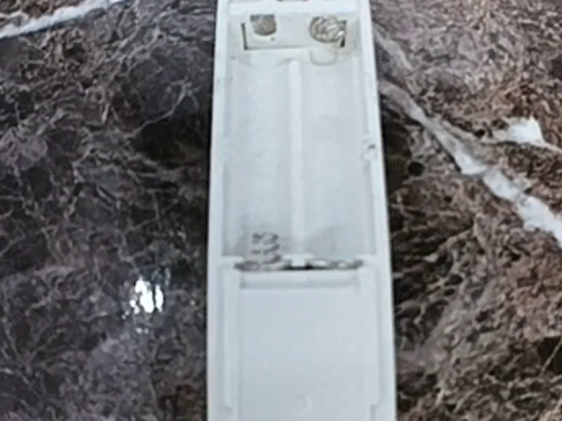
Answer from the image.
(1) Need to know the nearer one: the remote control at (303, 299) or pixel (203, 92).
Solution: remote control at (303, 299)
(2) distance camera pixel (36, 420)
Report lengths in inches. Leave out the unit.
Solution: 4.6
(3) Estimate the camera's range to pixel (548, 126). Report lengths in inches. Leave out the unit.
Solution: 4.6
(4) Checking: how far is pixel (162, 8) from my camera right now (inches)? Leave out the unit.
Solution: 5.2
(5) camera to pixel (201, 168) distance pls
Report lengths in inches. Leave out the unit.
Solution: 4.8
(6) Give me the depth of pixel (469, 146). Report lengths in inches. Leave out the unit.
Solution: 4.7
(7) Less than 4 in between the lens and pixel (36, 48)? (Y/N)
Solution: N
